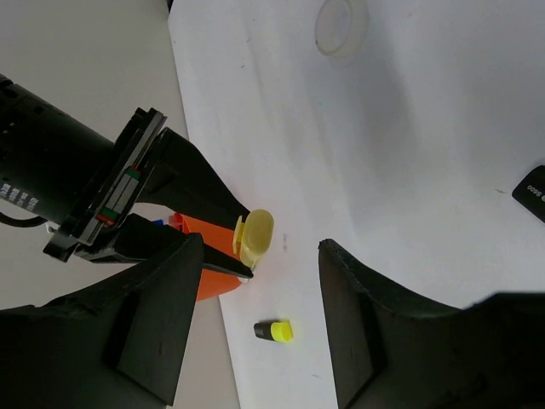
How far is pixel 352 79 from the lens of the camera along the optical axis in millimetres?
308

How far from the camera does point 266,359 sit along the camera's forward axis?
0.55 meters

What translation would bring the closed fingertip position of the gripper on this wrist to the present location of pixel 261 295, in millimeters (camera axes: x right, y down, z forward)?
(-12, 123, 382)

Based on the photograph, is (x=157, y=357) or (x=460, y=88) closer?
(x=157, y=357)

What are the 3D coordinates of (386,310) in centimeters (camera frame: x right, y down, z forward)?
(2.3, 2.1, 6.8)

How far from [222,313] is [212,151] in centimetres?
33.4

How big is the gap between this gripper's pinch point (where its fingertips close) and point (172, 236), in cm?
5.2

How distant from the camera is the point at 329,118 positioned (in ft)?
1.12

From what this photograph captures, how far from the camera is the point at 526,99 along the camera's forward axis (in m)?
0.20

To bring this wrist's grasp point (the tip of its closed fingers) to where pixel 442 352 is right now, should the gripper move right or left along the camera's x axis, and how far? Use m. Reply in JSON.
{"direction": "right", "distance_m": 0.031}

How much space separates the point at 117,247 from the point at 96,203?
0.075 ft

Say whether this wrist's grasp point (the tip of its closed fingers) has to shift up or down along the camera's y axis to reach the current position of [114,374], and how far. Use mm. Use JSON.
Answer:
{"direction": "down", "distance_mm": 19}

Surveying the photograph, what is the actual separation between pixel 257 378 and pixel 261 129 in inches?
16.97

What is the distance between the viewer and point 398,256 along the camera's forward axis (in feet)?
0.95

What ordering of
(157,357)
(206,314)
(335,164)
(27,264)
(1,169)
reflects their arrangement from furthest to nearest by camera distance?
(206,314) → (27,264) → (335,164) → (1,169) → (157,357)

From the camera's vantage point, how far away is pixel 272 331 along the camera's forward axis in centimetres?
48.0

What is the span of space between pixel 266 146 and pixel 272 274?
184 millimetres

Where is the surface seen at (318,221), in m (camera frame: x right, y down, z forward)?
(0.052, 0.016, 0.379)

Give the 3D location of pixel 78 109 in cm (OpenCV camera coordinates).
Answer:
(-37.6, -19.0, 64.2)

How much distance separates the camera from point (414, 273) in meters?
0.28

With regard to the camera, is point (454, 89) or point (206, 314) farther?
point (206, 314)

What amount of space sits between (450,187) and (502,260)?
0.06m

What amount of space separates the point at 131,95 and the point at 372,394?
75.4 cm

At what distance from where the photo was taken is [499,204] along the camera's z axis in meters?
0.21

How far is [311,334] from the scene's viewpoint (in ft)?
1.39

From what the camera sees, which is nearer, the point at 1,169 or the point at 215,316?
the point at 1,169

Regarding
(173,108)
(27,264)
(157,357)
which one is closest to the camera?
(157,357)
